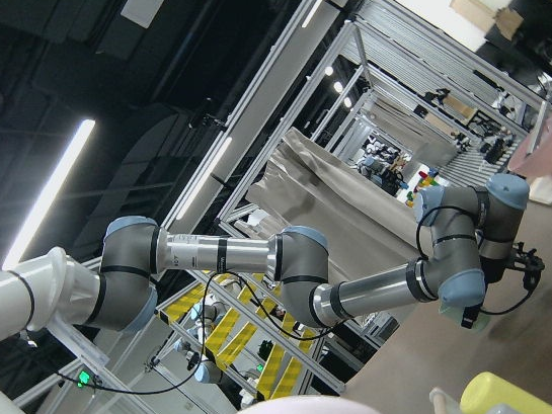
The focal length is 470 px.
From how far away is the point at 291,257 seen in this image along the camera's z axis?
3.681 feet

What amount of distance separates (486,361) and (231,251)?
0.601 metres

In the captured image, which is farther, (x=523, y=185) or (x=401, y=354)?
(x=401, y=354)

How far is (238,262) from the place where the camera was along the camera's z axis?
1143mm

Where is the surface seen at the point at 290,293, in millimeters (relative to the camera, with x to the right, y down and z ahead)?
(33, 202, 1097)

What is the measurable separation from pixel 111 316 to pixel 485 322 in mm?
799

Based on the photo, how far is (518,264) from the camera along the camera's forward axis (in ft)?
3.042

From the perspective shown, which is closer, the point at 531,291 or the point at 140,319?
the point at 531,291

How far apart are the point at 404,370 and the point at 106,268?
0.855 metres

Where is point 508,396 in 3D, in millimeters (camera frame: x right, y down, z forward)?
(250, 203, 502)

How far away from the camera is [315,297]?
1.049 meters

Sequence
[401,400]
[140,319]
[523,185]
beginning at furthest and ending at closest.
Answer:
[401,400] > [140,319] > [523,185]

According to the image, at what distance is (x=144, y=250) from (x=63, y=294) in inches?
8.92

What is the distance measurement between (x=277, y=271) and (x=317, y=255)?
106 mm

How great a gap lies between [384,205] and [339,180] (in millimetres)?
232

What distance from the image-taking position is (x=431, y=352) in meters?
1.221

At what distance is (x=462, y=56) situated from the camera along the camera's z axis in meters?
1.518

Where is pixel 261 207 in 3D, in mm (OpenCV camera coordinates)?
(-72, 0, 2380)

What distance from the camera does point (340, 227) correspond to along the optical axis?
2236mm

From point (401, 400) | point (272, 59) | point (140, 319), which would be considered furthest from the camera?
point (272, 59)

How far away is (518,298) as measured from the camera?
3.277 feet

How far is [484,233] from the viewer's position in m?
0.880

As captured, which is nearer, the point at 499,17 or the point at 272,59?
the point at 272,59
